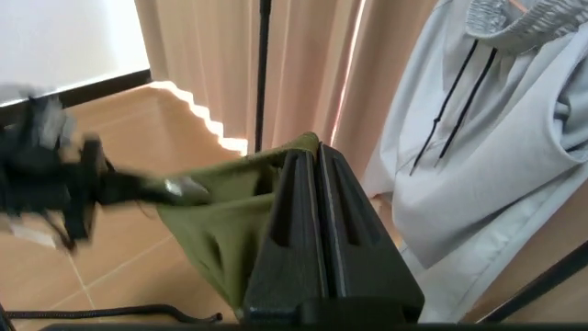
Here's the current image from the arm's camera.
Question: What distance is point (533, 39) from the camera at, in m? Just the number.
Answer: 0.266

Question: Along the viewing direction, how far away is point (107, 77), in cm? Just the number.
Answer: 182.7

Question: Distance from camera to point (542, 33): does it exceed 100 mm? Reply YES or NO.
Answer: YES.

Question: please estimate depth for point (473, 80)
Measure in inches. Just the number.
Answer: 14.9

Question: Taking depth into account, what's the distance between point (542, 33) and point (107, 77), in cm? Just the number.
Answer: 213.5

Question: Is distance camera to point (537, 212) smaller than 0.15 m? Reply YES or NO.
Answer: NO.

